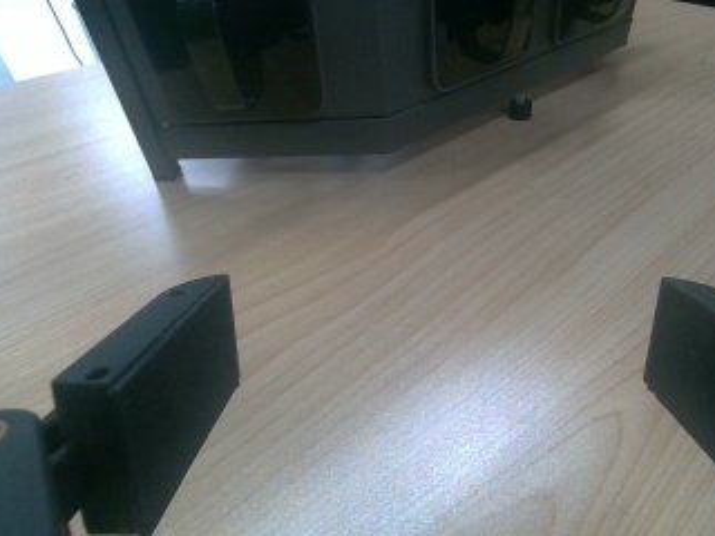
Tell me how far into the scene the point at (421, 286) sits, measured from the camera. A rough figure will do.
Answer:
19 cm.
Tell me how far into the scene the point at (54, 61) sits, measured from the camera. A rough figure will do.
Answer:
198 cm.
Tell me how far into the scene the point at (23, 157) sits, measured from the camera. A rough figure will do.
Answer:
31 cm.
